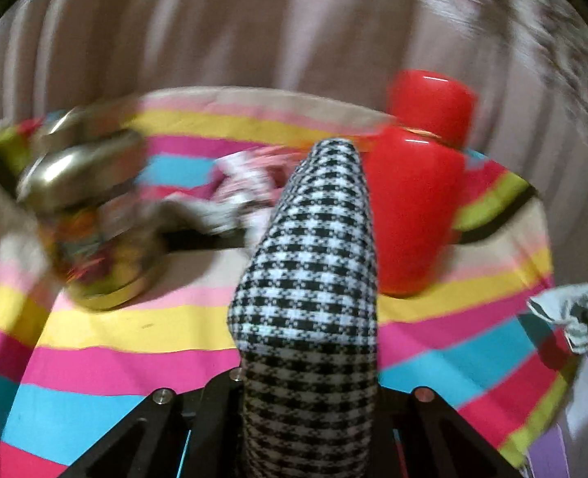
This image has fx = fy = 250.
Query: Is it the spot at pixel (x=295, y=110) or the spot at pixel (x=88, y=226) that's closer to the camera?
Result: Looks like the spot at pixel (x=88, y=226).
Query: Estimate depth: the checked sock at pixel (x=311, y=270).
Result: It's 0.06 m away.
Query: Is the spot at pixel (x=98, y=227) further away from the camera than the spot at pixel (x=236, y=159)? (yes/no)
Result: no
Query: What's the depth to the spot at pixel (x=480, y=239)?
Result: I'd estimate 0.40 m.
